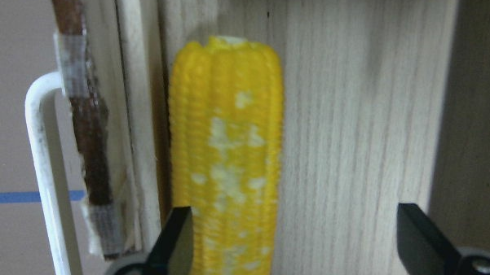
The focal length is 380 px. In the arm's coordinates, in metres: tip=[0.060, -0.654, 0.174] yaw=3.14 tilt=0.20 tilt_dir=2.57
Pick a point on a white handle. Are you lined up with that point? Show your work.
White handle: pixel (41, 111)
Where the gripper would land: (283, 197)
Offset right in the picture ≈ -0.102 m
Offset up in the picture ≈ 0.047 m
Picture right, in the arm's axes = (cos(yaw), sin(yaw)) = (cos(3.14), sin(3.14)) = (-1.000, 0.002)
Picture up, in the arm's axes = (-sin(yaw), cos(yaw)) = (-0.002, -1.000)
Move = offset right × picture right + offset up × picture up = -0.102 × (-1.000, 0.002) + 0.047 × (-0.002, -1.000) = (0.102, -0.047) m
Target = tip + move = (0.060, -0.654) + (0.102, -0.047) = (0.162, -0.701) m
Distance to move = √(0.102² + (-0.047)²) = 0.112 m
Lined up (within 0.02 m)? 0.112 ≥ 0.02, so no
